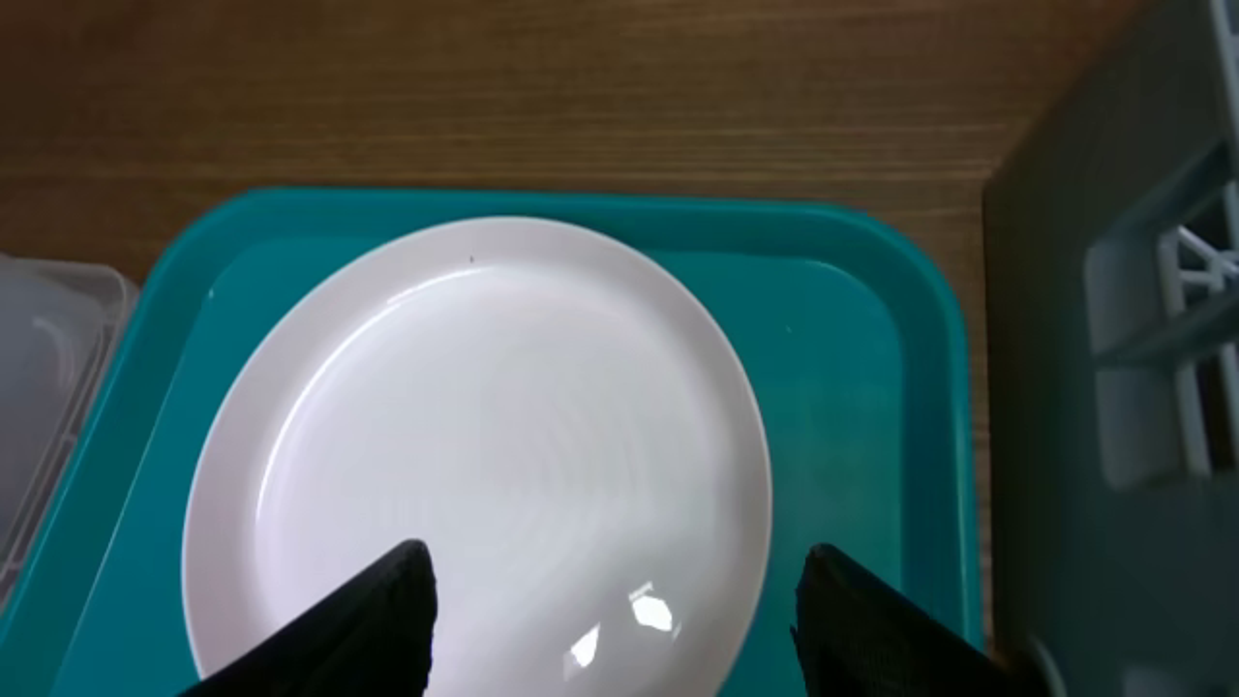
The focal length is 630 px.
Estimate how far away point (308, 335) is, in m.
0.228
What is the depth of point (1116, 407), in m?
0.143
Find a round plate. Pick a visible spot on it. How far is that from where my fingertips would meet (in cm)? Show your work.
Where the fingertips would meet: pixel (612, 576), depth ≈ 9.5 cm
Round plate: pixel (488, 405), depth ≈ 21.9 cm
Forward = object depth - fingertip depth = 21.9 - 9.5 = 12.4 cm
Right of the fingertips ≈ -4.3 cm
Down from the fingertips ≈ -1.4 cm
Total distance = √(forward² + right² + down²) = √(12.4² + (-4.3)² + (-1.4)²) = 13.2 cm
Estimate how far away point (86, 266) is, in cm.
27.4
